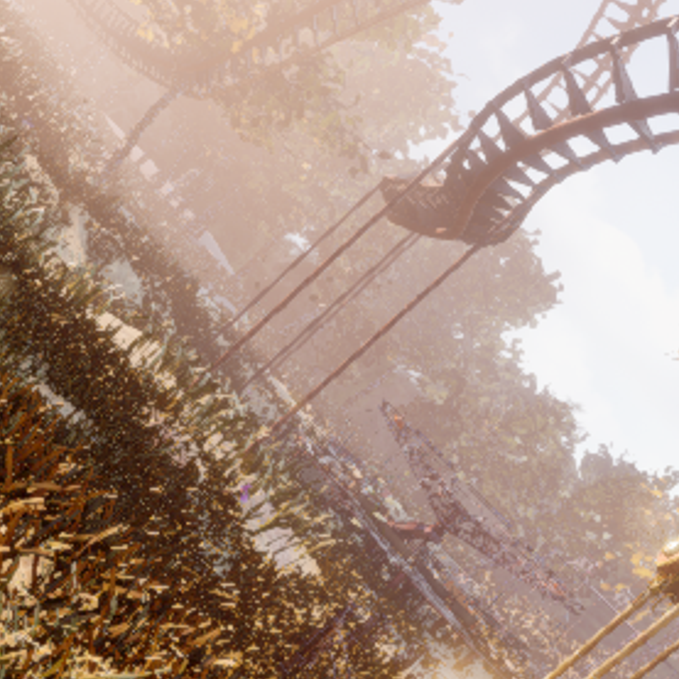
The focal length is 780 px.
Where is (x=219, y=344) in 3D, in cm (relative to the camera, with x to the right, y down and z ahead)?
(-569, 21, 3527)

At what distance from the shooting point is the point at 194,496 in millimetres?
11243

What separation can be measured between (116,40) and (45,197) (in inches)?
1155

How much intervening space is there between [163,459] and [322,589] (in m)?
6.65

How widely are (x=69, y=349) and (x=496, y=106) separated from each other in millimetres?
11097

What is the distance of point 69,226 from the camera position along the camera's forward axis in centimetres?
2195

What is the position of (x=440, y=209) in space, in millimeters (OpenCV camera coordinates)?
(2693, -3896, 24820)

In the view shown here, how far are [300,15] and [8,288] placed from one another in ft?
81.6

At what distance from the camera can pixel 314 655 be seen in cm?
1064

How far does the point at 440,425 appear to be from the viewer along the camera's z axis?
73390 millimetres

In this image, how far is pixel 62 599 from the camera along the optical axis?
370 cm

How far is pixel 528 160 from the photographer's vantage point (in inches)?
708

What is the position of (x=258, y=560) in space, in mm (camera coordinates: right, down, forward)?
(-1518, 3862, 13696)

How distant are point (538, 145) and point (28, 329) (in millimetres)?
11339

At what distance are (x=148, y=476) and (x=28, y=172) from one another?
13.8 metres

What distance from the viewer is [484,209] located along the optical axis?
70.1 feet

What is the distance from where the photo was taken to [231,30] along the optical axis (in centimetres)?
3229

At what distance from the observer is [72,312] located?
38.2 feet

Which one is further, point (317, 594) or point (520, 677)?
point (520, 677)
